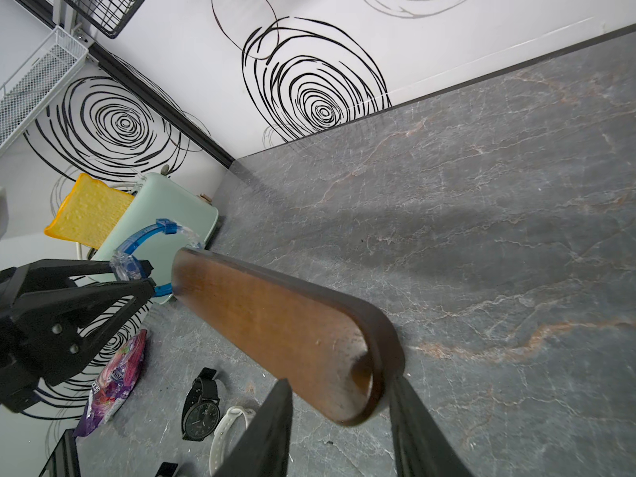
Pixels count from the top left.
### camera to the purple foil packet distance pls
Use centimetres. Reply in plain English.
The purple foil packet appears at a camera distance of 50.1 centimeters.

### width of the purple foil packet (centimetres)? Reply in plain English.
The span of the purple foil packet from edge to edge is 6.9 centimeters.

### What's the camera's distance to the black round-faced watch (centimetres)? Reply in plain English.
The estimated depth of the black round-faced watch from the camera is 33.5 centimeters.

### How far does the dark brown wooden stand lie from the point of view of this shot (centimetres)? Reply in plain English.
Looking through the camera, the dark brown wooden stand is about 13.2 centimeters away.

